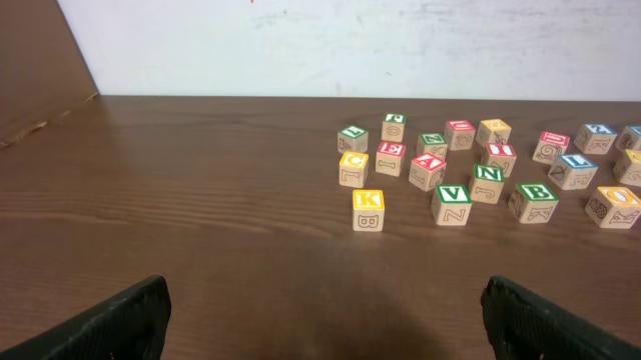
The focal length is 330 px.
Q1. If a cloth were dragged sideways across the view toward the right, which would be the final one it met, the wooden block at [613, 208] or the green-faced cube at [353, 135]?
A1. The wooden block.

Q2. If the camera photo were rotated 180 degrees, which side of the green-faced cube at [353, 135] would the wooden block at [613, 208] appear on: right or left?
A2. Left.

